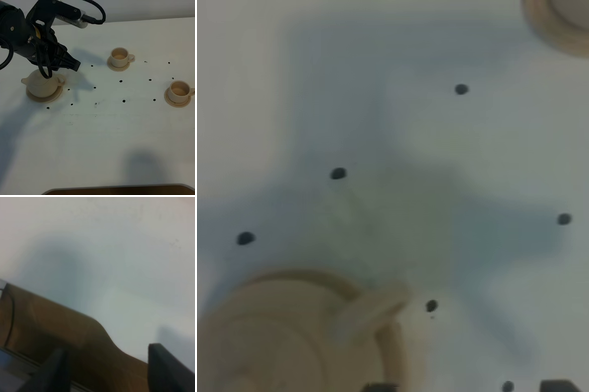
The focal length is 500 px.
<question>How far must the fingertips go to be at the wide saucer near column 397, row 353? Give it in cm. A rough figure will do.</question>
<answer>about 16 cm</answer>
